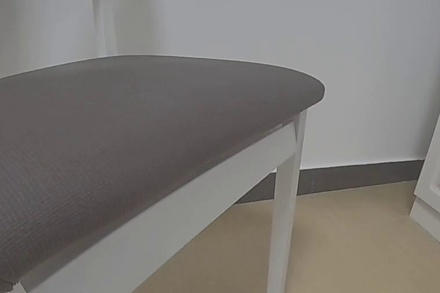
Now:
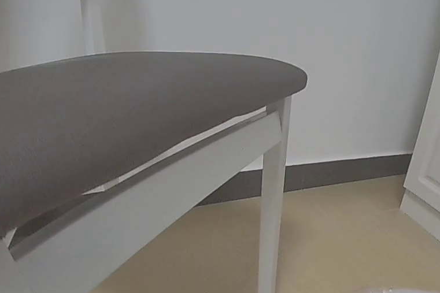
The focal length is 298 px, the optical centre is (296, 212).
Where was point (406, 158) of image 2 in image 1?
[418, 165]
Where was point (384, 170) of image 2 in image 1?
[395, 176]
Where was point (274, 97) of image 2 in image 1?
[291, 113]
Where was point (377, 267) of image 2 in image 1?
[386, 276]
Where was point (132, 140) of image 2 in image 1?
[148, 171]
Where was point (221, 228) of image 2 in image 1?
[230, 232]
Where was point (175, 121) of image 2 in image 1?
[193, 147]
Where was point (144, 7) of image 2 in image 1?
[157, 8]
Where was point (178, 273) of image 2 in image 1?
[187, 276]
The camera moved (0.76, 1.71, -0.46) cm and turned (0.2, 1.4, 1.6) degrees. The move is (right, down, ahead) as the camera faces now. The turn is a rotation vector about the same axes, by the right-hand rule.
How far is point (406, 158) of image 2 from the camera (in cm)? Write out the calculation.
In image 1: (418, 165)
Lens distortion: too large to triangulate
Depth by eye: about 115.2 cm
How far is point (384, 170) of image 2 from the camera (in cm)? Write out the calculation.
In image 1: (395, 176)
Lens distortion: small
Corrected for the turn = (395, 176) rotated by (-0.2, -1.4, -1.6) degrees = (386, 175)
Shift in y = 175 - 170 = 5 px, too small to triangulate
Depth by eye: about 113.1 cm
